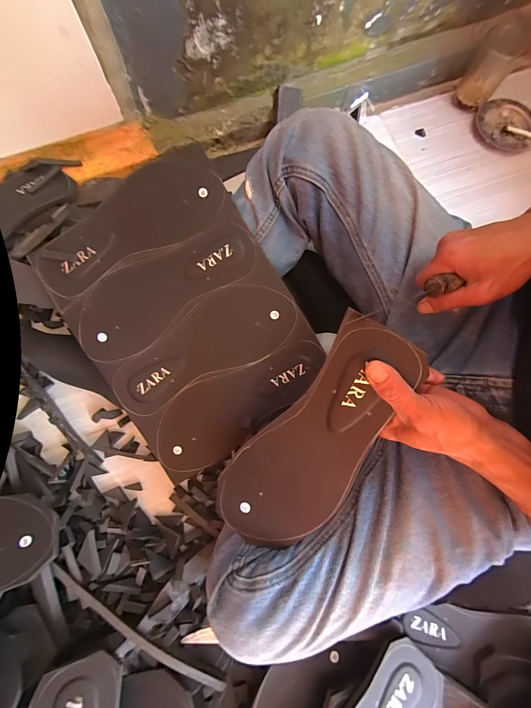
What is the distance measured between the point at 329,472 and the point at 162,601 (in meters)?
0.263

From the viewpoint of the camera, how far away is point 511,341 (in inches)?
12.30

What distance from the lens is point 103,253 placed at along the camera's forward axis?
0.375 m

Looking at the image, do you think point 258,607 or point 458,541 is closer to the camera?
point 258,607

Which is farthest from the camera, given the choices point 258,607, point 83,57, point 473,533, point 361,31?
point 361,31

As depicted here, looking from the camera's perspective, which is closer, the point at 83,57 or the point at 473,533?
the point at 473,533

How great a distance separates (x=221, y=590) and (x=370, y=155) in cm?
47.6

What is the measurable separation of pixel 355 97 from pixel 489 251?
1.553 feet

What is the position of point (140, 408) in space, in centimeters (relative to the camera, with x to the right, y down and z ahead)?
(-16.0, 7.0, 38.6)

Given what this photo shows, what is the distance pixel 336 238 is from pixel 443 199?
1.058ft

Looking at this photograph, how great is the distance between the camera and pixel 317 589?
0.910 feet

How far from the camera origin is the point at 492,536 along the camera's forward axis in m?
0.305

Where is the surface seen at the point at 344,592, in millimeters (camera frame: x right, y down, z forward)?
(73, 223, 281)

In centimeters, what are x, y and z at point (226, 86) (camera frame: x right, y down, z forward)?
(-6.6, -44.9, 50.6)

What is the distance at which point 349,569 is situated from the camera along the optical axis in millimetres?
288

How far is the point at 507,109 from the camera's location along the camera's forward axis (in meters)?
0.576

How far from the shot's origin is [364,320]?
25.7 cm

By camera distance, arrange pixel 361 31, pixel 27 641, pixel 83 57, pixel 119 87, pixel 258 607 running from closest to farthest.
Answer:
pixel 258 607, pixel 27 641, pixel 83 57, pixel 119 87, pixel 361 31

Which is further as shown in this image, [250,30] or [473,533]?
[250,30]

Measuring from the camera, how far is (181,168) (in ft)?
1.199

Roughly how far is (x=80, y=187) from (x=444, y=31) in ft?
2.348

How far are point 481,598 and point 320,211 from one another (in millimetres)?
517

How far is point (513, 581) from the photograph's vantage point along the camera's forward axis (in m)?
0.367
